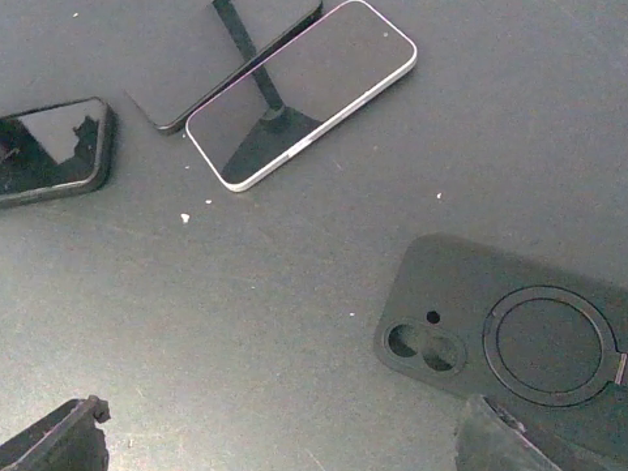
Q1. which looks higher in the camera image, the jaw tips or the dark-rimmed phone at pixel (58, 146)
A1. The dark-rimmed phone at pixel (58, 146)

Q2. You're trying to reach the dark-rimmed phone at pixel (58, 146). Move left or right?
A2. Left

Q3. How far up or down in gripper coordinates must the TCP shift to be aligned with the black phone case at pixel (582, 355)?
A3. 76 millimeters down

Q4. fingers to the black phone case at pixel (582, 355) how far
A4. 201 millimeters

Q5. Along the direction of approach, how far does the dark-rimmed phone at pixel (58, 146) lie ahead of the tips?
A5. 283 millimeters

